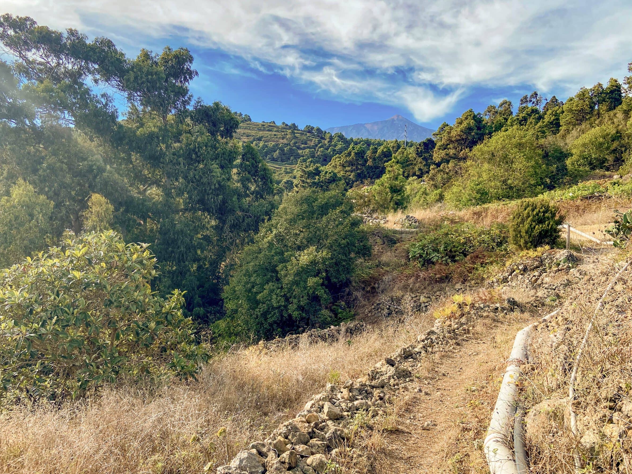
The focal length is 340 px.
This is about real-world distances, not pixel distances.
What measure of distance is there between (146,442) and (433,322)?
6.17 metres

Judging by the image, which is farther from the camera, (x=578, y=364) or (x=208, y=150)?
(x=208, y=150)

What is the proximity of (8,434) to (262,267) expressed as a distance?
8.96 meters

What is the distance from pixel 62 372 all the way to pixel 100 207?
11.3 metres

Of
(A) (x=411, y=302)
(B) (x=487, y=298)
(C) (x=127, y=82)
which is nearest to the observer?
(B) (x=487, y=298)

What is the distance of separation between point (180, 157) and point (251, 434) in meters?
15.4

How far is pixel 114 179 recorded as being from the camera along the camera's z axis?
48.6ft

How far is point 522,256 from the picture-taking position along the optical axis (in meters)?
10.6

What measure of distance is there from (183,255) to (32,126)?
814cm

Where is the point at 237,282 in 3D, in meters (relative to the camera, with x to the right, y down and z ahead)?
(-2.73, 1.56, 11.88)

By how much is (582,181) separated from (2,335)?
3331cm

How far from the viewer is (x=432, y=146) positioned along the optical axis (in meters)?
48.1

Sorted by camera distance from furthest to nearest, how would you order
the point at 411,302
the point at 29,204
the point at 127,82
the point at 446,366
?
1. the point at 127,82
2. the point at 29,204
3. the point at 411,302
4. the point at 446,366

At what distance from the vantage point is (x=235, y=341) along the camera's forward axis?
10793 mm

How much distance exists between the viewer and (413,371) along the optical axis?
500cm

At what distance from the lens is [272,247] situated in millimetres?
12164

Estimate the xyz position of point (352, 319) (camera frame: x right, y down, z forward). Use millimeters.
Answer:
(1178, 2648, 10972)

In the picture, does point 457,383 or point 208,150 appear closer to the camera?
point 457,383

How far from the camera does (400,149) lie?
168 feet

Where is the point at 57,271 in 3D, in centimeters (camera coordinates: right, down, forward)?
(-368, 49, 488)

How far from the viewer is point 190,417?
11.6 ft

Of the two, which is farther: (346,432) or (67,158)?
(67,158)

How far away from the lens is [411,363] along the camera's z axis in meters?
5.23
